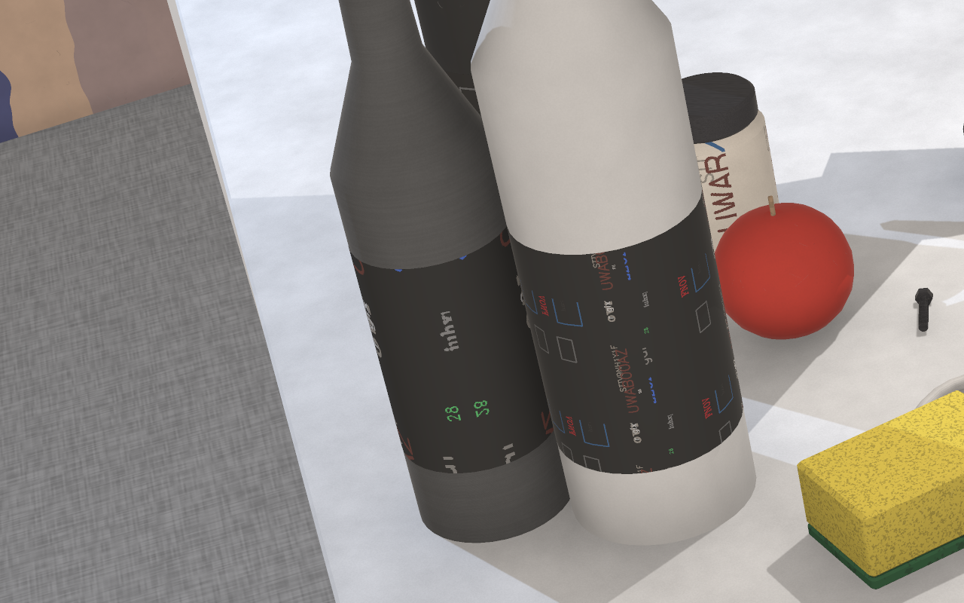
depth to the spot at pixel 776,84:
1.58m
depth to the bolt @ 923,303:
1.32m
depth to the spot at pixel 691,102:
1.36m
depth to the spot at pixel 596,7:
1.08m
